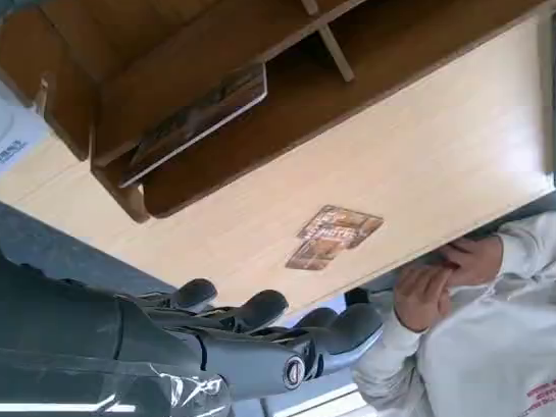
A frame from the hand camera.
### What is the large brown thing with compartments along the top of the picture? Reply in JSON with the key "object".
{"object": "wooden shelf unit"}

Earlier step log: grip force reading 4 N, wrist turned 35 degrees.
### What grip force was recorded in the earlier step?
4 N

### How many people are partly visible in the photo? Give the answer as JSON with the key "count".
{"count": 1}

### Give me the range from the camera to the spot near (x=236, y=36). Give it in millimeters. Roughly is fine. Tell me briefly.
Depth: 173 millimeters.

### Verify: point (x=317, y=403) has smaller depth from the camera than point (x=288, y=284). True or false?
False

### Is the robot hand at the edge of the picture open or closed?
The robot hand is open, with its fingers extended.

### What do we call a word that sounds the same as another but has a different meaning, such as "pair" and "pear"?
Such a word is called a homophone.

